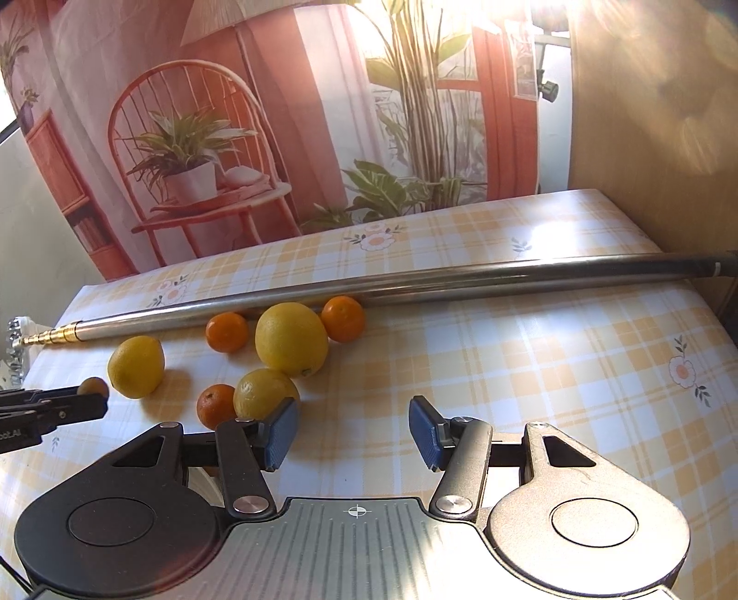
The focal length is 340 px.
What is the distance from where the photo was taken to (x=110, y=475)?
0.184 ft

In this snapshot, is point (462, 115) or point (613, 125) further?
point (462, 115)

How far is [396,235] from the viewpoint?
0.381 m

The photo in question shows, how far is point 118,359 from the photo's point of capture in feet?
0.863

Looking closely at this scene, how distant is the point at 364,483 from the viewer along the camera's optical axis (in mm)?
199

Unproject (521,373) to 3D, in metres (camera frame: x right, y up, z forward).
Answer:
(0.119, -0.036, 0.223)

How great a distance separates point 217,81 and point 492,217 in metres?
0.542

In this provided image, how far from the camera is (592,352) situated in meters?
0.216

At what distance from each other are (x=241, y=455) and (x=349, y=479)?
0.146 meters

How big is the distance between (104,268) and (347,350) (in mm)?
992

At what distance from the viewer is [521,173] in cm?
55.1

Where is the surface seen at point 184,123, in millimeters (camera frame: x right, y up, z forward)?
(-345, 405, 553)

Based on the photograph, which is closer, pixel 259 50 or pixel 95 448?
pixel 95 448

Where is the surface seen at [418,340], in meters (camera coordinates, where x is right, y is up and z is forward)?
(0.050, -0.014, 0.267)

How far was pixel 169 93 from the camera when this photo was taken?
499 mm

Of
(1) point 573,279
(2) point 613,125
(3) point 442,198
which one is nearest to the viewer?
(1) point 573,279

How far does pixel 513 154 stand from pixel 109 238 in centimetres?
101.7

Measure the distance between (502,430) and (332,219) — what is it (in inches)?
24.00

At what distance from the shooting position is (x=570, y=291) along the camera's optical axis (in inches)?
10.25

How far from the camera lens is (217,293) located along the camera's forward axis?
38.0cm

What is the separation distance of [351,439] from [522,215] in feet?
1.041

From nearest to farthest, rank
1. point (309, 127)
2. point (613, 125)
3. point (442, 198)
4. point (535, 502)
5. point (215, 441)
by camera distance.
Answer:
point (535, 502) → point (215, 441) → point (613, 125) → point (309, 127) → point (442, 198)

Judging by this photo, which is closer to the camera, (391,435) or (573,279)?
(391,435)
